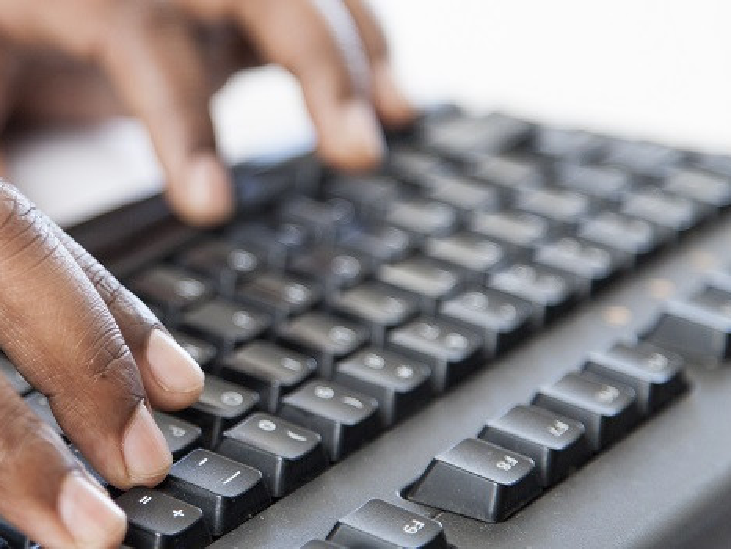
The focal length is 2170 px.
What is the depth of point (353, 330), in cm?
36.2
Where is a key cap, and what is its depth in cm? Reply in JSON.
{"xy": [477, 482], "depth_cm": 31.2}
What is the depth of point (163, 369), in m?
0.322
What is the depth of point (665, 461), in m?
0.330
